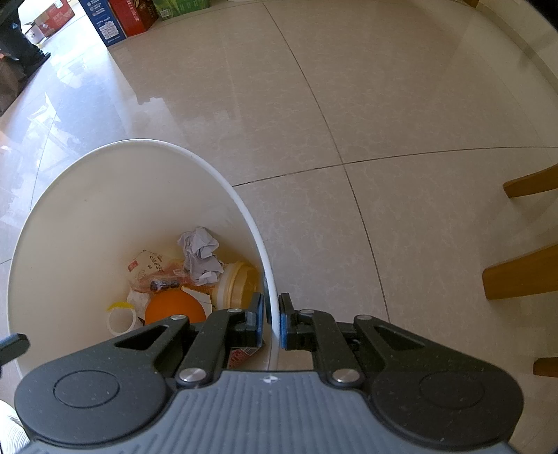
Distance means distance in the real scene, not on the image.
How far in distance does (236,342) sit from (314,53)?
0.64 meters

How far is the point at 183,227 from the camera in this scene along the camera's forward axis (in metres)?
0.24

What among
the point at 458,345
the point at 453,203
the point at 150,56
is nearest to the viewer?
the point at 458,345

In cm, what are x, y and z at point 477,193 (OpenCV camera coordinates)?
(39.7, -9.2, 36.8)

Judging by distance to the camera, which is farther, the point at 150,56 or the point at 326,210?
the point at 150,56

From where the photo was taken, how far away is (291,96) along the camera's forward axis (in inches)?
18.09

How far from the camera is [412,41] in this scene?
50.0 centimetres

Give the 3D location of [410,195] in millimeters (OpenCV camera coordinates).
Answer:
(235, -76, 379)

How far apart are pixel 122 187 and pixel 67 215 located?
0.196 ft

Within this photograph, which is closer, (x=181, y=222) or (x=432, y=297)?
(x=181, y=222)

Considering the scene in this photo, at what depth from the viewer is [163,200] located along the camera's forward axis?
205 millimetres

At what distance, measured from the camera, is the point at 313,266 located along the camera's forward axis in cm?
36.7

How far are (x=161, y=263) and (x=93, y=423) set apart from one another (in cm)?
24.2

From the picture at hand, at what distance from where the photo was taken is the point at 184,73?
519 millimetres

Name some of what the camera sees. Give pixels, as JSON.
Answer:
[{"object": "round white plastic bin", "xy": [244, 210]}]

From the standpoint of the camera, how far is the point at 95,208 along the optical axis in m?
0.19

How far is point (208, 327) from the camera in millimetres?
84

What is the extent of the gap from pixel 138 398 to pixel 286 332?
0.06 m
